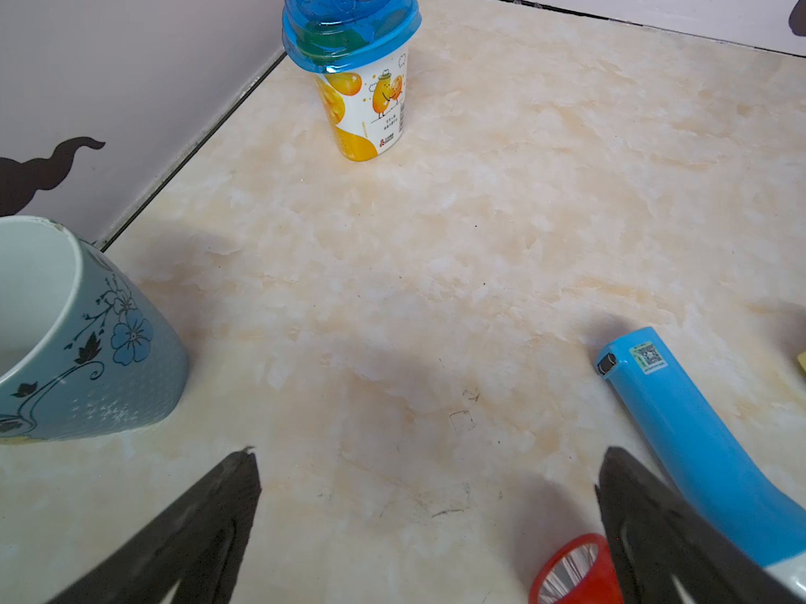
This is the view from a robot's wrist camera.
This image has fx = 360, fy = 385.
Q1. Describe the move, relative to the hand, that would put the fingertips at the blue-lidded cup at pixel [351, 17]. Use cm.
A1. Left 4.4 centimeters, up 11.9 centimeters and forward 20.9 centimeters.

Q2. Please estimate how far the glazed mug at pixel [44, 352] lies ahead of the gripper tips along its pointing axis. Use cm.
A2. ~4.0 centimeters.

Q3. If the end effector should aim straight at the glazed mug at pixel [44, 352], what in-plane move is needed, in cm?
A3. Left 13.5 centimeters and up 0.6 centimeters.

